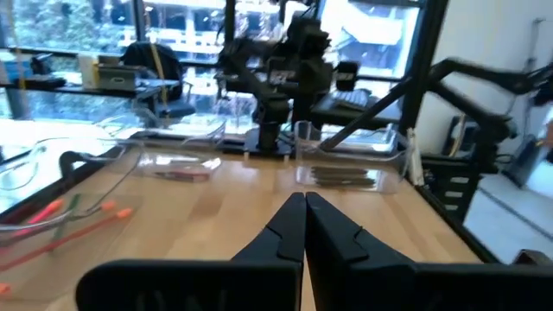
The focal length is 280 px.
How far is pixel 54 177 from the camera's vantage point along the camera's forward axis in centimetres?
54.6

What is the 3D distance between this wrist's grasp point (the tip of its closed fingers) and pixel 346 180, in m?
0.562

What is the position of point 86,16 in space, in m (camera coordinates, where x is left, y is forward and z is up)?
(2.103, 3.029, 1.549)

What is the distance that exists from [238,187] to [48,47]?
3.835 metres

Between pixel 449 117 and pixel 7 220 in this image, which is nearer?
pixel 7 220

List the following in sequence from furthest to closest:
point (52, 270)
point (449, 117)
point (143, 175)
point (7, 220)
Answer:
point (449, 117)
point (143, 175)
point (7, 220)
point (52, 270)

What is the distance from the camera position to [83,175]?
56.9cm

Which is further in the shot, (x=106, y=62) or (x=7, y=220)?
(x=106, y=62)

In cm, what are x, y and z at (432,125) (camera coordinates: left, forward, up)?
(-167.8, 303.9, 35.6)

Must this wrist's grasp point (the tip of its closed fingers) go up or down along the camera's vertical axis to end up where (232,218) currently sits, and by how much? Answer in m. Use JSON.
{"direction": "down", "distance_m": 0.084}

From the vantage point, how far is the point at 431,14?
632mm

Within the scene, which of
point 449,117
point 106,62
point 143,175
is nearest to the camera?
point 143,175

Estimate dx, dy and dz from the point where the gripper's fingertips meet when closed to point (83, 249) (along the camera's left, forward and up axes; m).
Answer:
(0.281, 0.275, -0.107)

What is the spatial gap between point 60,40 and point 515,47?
4797 millimetres

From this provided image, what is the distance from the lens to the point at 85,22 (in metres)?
3.056

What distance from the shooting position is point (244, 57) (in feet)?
2.623

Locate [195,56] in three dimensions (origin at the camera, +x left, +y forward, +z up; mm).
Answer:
(934, 3132, 1143)

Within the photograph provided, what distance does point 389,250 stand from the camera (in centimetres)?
6.3

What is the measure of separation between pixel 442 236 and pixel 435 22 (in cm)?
47.6

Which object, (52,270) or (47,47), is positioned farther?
(47,47)

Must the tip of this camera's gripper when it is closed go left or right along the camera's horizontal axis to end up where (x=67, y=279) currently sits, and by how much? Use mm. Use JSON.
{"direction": "left", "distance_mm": 266}

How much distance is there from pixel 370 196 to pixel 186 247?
0.382m

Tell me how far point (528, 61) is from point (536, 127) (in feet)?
2.136

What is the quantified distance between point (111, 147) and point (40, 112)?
3.626 meters

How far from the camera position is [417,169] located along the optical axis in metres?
0.678

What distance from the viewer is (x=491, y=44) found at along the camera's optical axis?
2.699 m

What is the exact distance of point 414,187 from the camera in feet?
2.145
